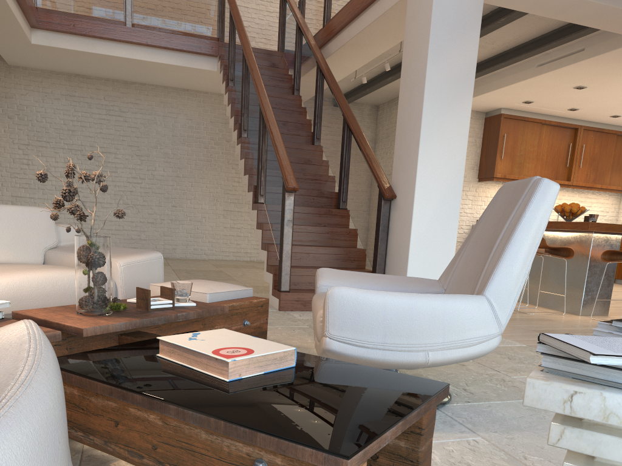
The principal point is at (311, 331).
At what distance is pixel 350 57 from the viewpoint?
678 centimetres

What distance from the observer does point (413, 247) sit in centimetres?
444

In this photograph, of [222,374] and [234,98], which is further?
[234,98]

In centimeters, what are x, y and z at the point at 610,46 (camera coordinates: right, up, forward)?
(330, 315, 584)

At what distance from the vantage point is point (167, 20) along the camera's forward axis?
7.42m

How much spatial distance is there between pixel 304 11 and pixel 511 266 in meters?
7.34

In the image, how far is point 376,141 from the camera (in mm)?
10163

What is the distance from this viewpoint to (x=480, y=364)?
10.3ft

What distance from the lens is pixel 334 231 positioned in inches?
210

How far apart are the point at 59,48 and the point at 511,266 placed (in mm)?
7469

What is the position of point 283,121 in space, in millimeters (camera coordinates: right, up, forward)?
(-348, 2647, 6669)

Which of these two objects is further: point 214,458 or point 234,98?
point 234,98

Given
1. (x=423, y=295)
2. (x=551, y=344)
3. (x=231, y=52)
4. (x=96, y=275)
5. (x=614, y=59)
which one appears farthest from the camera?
(x=231, y=52)

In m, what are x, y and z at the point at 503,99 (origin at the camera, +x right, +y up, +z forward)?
(2.96, 3.58, 8.16)

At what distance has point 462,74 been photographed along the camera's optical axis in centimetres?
425

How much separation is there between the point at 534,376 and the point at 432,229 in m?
3.66

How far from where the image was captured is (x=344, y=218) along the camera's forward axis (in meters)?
5.61

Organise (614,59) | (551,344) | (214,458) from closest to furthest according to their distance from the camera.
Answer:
(551,344) → (214,458) → (614,59)

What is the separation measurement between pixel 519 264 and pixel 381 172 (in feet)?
9.77

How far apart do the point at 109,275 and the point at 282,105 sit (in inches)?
225

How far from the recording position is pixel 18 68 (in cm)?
818

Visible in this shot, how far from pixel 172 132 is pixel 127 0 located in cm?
216

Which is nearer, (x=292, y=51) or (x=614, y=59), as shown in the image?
(x=614, y=59)
